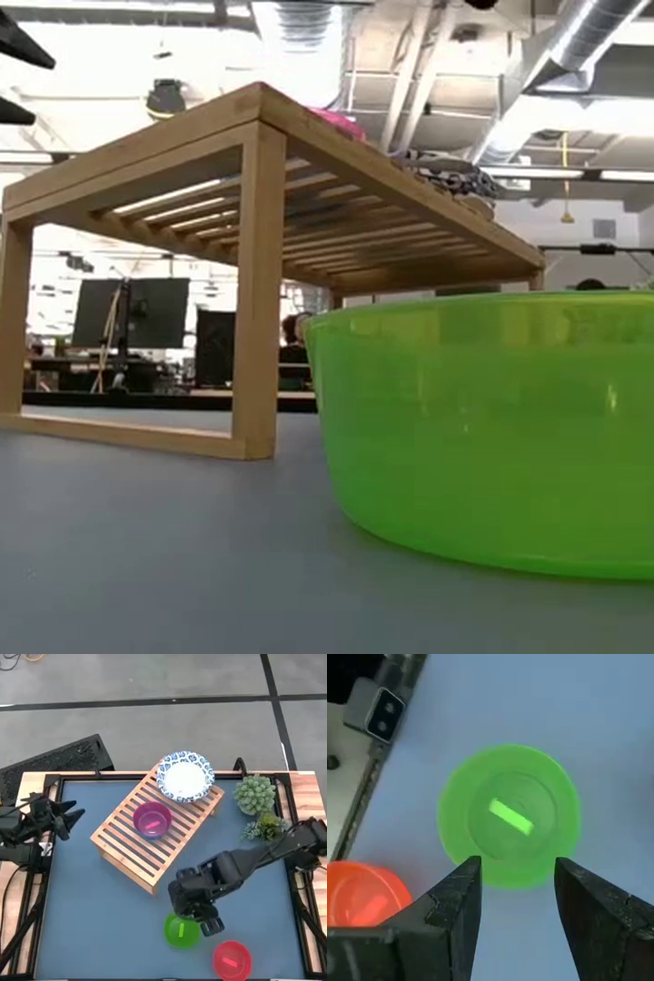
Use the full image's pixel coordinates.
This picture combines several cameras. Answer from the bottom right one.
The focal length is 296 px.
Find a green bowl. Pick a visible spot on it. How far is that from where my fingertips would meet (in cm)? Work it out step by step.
Where the fingertips would meet: at (519, 869), depth ≈ 10.9 cm
Green bowl: at (509, 859), depth ≈ 27.3 cm
Forward = object depth - fingertip depth = 27.3 - 10.9 = 16.4 cm
Right of the fingertips ≈ 0.7 cm
Down from the fingertips ≈ 1.9 cm
Total distance = sqrt(forward^2 + right^2 + down^2) = sqrt(16.4^2 + 0.7^2 + 1.9^2) = 16.5 cm
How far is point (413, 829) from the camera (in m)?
0.305
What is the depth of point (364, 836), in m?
0.316
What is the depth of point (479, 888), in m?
0.095
